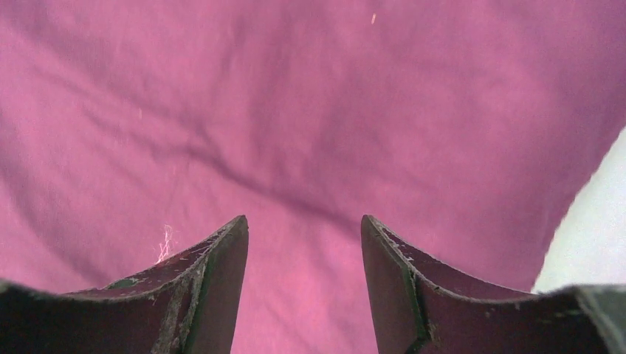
The straight-line distance between the gripper tips and the cloth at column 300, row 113 is 10 centimetres.
